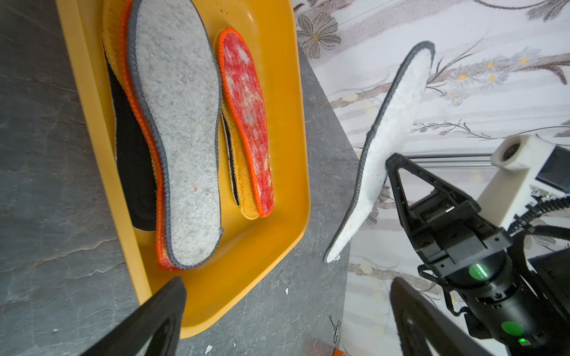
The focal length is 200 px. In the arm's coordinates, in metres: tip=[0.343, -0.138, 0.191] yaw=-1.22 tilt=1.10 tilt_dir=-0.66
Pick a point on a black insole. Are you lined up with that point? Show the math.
Black insole: pixel (133, 153)
Where the gripper would land if lowered vertically: (129, 237)
Gap right in the picture ≈ -0.004 m
Gap up in the picture ≈ 0.072 m
Picture right, in the arm's axes = (cos(yaw), sin(yaw)) = (cos(-1.22), sin(-1.22)) = (0.344, -0.939)
Picture up, in the arm's axes = (-sin(yaw), cos(yaw)) = (0.939, 0.344)
Move = gap right × picture right + gap up × picture up = -0.004 × (0.344, -0.939) + 0.072 × (0.939, 0.344) = (0.066, 0.029) m
Target = tip + move = (0.343, -0.138) + (0.066, 0.029) = (0.409, -0.109) m
Distance to move = √(0.066² + 0.029²) = 0.072 m
Lined up (within 0.02 m)? 0.072 ≥ 0.02, so no
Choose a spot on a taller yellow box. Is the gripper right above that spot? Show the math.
Taller yellow box: pixel (256, 242)
Where the gripper would land if lowered vertically: (129, 237)
Gap right in the picture ≈ 0.142 m
Gap up in the picture ≈ -0.035 m
Picture right, in the arm's axes = (cos(yaw), sin(yaw)) = (cos(-1.22), sin(-1.22)) = (0.344, -0.939)
Picture up, in the arm's axes = (-sin(yaw), cos(yaw)) = (0.939, 0.344)
Move = gap right × picture right + gap up × picture up = 0.142 × (0.344, -0.939) + (-0.035) × (0.939, 0.344) = (0.016, -0.145) m
Target = tip + move = (0.343, -0.138) + (0.016, -0.145) = (0.359, -0.283) m
Distance to move = √(0.016² + (-0.145)²) = 0.146 m
Lined up (within 0.02 m)? 0.146 ≥ 0.02, so no
